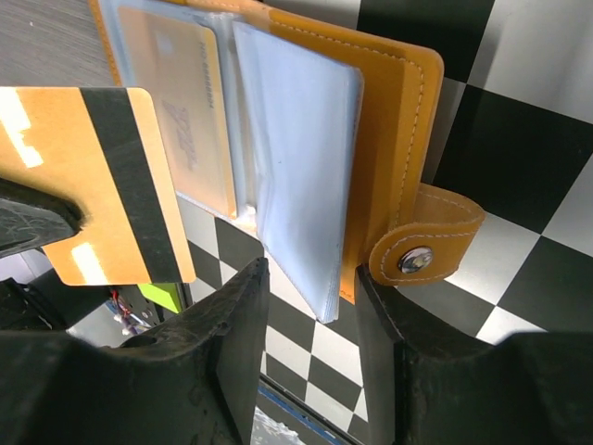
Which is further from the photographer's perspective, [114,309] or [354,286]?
[114,309]

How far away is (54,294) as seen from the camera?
1.350ft

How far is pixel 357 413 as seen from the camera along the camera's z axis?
9.75 inches

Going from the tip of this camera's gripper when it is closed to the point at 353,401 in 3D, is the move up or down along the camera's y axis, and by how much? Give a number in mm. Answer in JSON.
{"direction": "down", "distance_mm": 92}

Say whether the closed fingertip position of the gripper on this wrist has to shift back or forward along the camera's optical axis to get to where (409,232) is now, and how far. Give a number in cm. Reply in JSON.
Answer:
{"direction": "back", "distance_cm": 4.5}

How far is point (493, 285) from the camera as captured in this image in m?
0.135

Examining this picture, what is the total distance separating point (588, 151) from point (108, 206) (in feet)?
0.489

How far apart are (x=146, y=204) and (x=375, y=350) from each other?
0.321 feet

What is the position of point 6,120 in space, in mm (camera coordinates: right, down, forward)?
(-84, -30, 121)

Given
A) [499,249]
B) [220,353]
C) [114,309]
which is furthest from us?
[114,309]

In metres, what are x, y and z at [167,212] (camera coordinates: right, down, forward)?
(-0.047, -0.004, 0.150)

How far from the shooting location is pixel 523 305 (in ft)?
0.433

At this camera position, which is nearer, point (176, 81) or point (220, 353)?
point (220, 353)

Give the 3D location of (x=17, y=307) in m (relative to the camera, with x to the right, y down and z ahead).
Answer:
(-0.261, 0.080, 0.388)

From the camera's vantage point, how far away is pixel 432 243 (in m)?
0.107

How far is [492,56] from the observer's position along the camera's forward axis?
0.324ft

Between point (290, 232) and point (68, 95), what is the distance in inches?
3.19

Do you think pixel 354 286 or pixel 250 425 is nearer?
pixel 250 425

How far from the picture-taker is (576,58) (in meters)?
0.088

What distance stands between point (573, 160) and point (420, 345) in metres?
0.069

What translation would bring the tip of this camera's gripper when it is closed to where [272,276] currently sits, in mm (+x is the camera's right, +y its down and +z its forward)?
(-18, 12, 70)

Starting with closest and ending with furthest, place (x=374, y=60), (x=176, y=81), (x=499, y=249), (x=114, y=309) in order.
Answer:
(x=374, y=60) < (x=499, y=249) < (x=176, y=81) < (x=114, y=309)

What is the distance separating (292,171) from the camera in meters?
0.132

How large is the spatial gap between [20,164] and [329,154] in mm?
99

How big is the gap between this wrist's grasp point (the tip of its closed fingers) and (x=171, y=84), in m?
0.094

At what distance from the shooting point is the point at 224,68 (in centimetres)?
14.3
